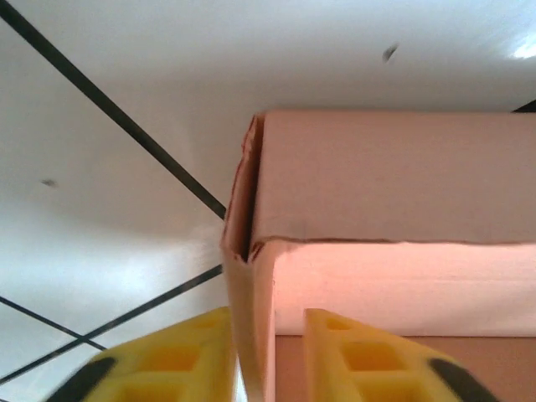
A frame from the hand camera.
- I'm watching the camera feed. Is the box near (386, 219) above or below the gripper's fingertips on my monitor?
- In the image, the box near (386, 219) is above the gripper's fingertips.
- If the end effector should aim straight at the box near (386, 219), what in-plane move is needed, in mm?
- I'd say 17 millimeters right and 47 millimeters up.
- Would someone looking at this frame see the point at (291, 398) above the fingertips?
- No.
